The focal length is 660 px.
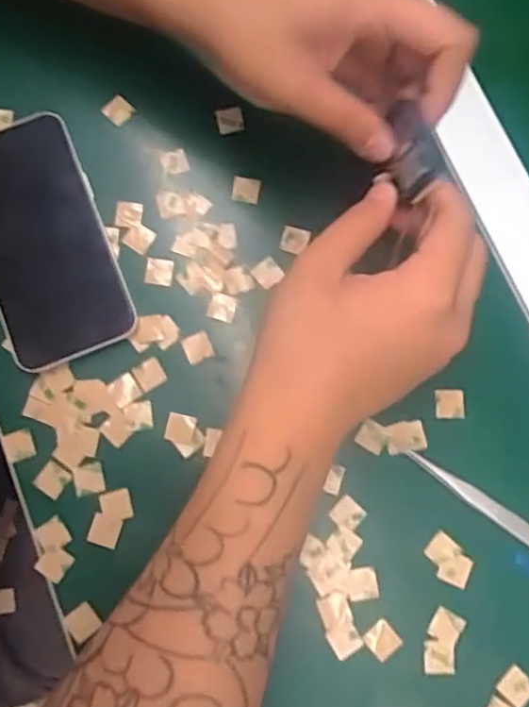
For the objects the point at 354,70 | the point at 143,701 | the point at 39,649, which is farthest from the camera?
the point at 39,649

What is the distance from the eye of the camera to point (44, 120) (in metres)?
0.393

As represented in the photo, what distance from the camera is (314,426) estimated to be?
287 mm

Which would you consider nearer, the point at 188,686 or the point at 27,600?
the point at 188,686

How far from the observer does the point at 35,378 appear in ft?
1.221

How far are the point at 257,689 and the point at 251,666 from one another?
0.013 m

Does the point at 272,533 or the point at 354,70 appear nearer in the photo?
the point at 272,533

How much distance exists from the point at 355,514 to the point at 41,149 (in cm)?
27.7

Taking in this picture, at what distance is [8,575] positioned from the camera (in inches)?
17.71

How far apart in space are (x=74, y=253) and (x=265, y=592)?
21.6cm

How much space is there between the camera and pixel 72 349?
0.370 metres

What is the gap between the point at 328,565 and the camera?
0.354m

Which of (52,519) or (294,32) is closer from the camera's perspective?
(294,32)

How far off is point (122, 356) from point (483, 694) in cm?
25.8

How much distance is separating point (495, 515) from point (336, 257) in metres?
0.166

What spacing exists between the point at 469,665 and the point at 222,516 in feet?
0.538

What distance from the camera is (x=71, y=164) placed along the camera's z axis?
0.388 m

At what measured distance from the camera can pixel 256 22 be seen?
29.5cm

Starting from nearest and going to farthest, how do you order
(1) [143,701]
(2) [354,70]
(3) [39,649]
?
1. (1) [143,701]
2. (2) [354,70]
3. (3) [39,649]

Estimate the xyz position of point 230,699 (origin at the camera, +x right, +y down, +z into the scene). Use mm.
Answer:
(-14, 142, 279)

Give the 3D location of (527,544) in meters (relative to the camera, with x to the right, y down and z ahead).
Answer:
(0.138, 0.100, 0.355)

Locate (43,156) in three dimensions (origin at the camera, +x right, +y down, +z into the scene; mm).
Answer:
(-131, -117, 388)

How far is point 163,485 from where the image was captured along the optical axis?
35.9 centimetres
